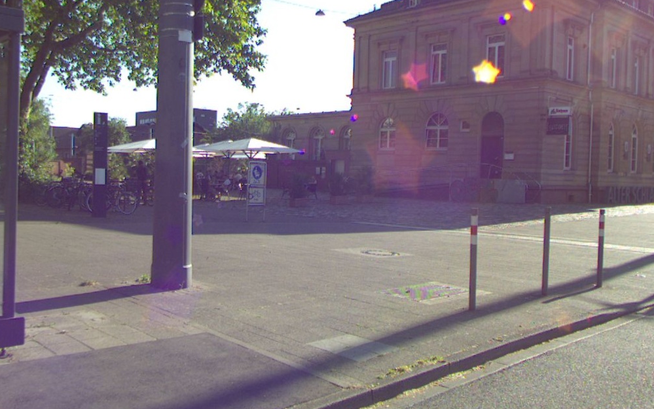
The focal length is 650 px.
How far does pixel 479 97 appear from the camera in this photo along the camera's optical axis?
3460 cm

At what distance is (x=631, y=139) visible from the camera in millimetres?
38352

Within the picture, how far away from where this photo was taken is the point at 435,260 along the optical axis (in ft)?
37.5

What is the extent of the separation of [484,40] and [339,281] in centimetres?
2992

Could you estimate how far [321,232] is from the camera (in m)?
15.2

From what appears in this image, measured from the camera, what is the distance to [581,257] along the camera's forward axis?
42.7ft

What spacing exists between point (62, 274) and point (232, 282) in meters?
2.09

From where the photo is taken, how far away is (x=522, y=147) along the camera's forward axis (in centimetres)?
3312

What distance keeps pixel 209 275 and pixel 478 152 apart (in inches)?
1112

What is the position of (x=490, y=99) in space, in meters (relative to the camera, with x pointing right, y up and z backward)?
(8.45, 5.35, -35.38)

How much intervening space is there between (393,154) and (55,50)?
65.7ft

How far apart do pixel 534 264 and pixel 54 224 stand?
9.30 metres

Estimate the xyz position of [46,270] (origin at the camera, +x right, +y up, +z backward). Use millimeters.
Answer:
(-3538, -810, -7868)

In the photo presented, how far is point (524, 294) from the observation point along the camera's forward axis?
8.45 meters

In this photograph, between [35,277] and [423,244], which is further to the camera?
[423,244]

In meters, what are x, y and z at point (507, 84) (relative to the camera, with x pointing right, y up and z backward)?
(8.83, 5.76, -33.57)

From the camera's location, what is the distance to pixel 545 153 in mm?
32408

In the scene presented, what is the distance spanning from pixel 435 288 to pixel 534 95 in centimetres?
2638

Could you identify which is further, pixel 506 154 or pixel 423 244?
pixel 506 154

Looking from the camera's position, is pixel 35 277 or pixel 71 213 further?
pixel 71 213

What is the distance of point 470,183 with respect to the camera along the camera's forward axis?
33.2m

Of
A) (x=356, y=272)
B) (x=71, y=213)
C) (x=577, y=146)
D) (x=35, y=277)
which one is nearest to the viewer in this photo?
(x=35, y=277)

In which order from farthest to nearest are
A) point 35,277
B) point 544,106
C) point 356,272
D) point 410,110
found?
1. point 410,110
2. point 544,106
3. point 356,272
4. point 35,277
